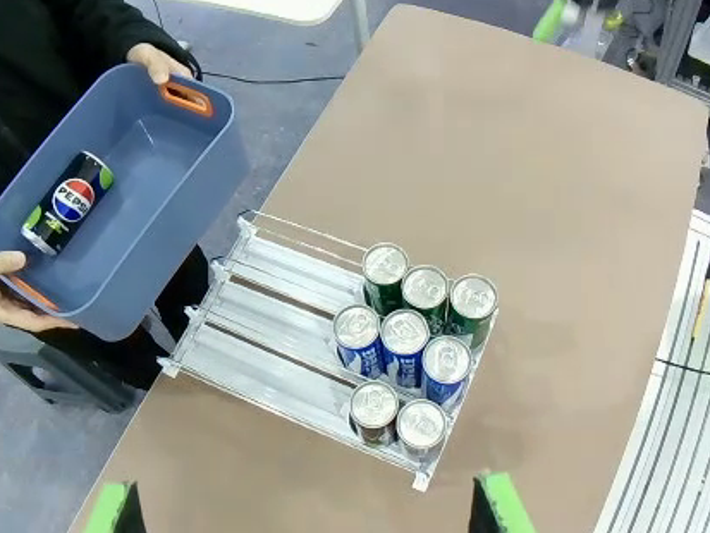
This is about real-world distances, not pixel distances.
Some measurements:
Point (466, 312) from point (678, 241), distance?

40.4 cm.

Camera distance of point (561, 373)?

75.6 cm.

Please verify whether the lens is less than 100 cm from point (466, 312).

Yes.

